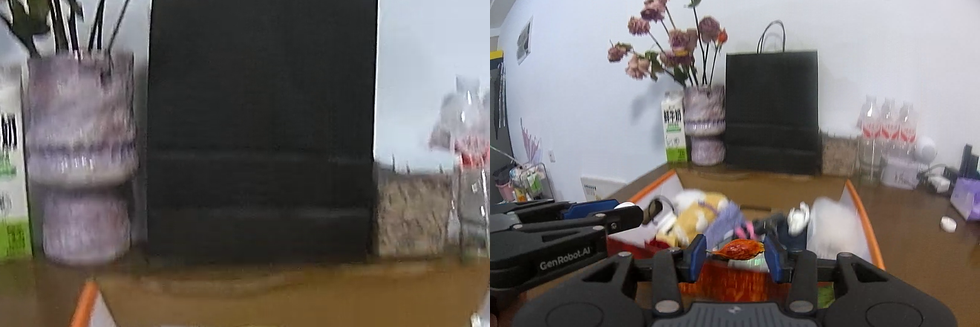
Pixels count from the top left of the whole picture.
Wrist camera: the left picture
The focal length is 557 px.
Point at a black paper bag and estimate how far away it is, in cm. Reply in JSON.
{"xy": [262, 121], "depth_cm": 59.5}
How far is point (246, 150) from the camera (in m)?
0.600
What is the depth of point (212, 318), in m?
0.402
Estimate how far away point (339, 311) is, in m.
0.421
